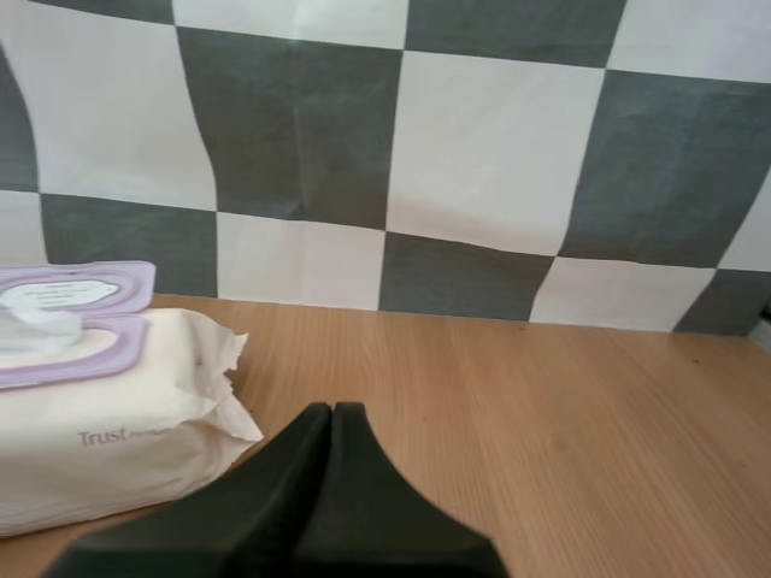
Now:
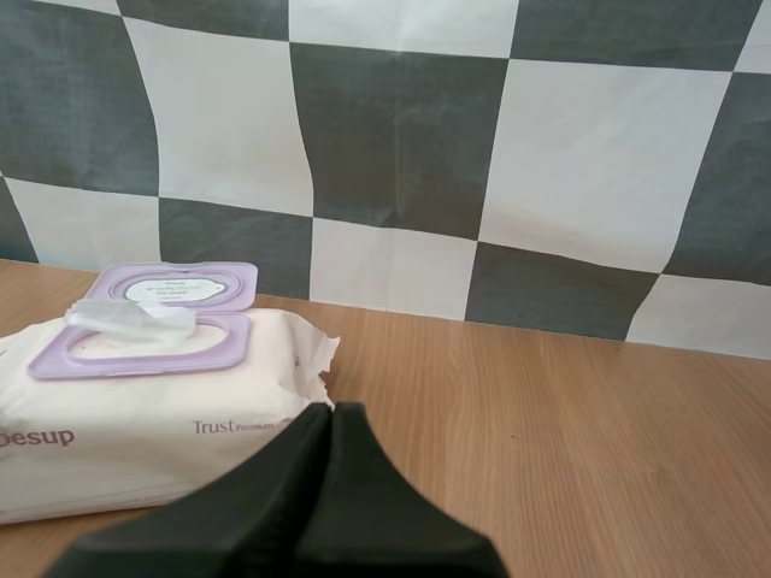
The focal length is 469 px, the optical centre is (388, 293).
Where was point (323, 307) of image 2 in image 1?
[233, 304]
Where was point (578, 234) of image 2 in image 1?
[480, 221]
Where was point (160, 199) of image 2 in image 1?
[42, 195]
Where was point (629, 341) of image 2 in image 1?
[532, 321]
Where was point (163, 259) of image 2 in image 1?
[49, 261]
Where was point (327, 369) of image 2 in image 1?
[233, 367]
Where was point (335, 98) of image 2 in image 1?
[230, 86]
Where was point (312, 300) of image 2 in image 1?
[221, 297]
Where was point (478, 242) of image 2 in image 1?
[386, 232]
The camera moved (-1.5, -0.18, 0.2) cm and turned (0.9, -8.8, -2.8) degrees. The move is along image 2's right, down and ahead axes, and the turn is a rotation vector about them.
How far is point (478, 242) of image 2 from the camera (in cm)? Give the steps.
In image 1: (386, 232)
Lens distortion: small
Without the rotation = (386, 232) rotated by (-0.9, 8.8, 2.8) degrees = (461, 241)
Shift in x = 461 - 478 = -17 px
Pixels from centre = 461 - 388 = 73 px
Depth = (focal length × move right - pixels from centre × move ahead) / shift = (469 × (-1.5) - 73 × 0.2) / (-17) = (-703.5 - 14.6) / (-17) = -718.1 / (-17) = 42.2 cm
